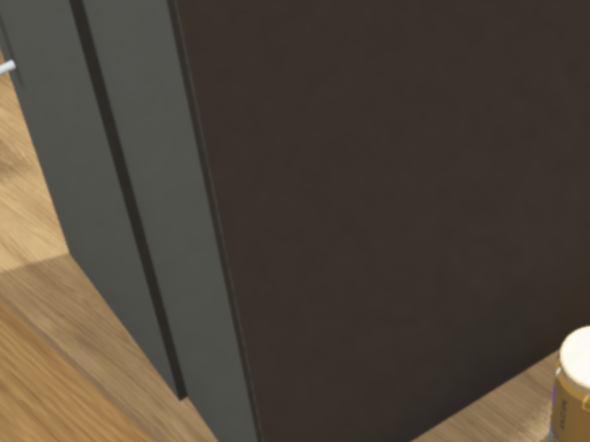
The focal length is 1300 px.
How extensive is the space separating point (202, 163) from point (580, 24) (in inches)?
12.78

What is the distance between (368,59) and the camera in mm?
869

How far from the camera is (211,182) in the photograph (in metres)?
0.863

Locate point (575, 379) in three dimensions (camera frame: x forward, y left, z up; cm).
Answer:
(111.3, -23.9, -13.5)

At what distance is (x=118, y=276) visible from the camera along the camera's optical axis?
126.1cm

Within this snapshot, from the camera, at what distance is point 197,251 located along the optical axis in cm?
97.2

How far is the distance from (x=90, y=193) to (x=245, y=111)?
38.2cm

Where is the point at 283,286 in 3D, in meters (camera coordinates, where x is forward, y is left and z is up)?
(0.980, 0.008, -0.049)

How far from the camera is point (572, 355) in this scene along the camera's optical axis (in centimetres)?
112.8

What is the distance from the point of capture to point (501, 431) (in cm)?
125.4

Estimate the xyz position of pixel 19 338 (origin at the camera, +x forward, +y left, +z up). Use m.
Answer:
(2.401, 0.502, -0.213)

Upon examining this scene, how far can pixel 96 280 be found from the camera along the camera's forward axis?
54.36 inches

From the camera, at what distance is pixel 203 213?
2.963ft

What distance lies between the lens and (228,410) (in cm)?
115.4
